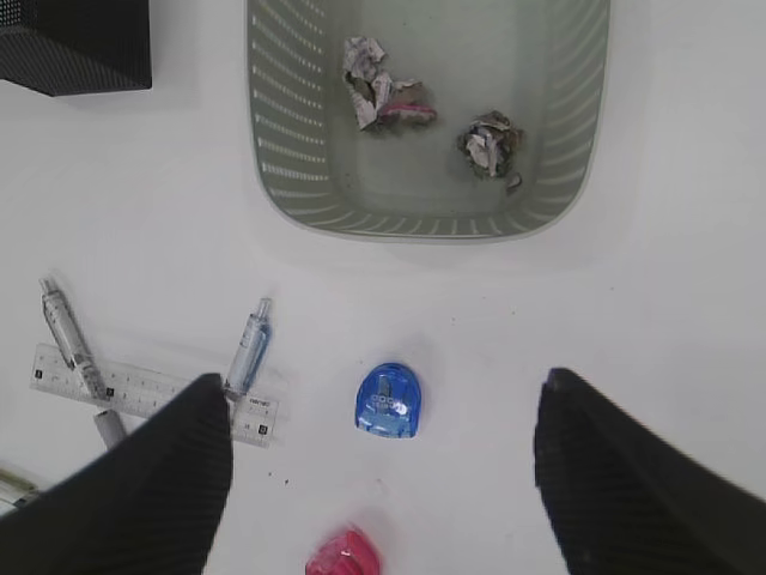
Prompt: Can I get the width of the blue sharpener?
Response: 1.4 inches

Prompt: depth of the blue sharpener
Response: 13.1 inches

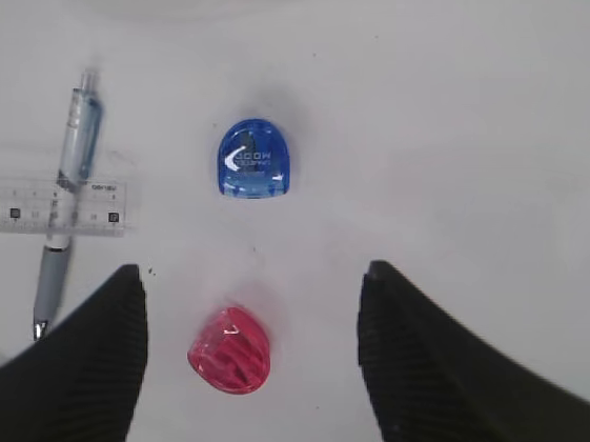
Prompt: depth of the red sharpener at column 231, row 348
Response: 10.6 inches

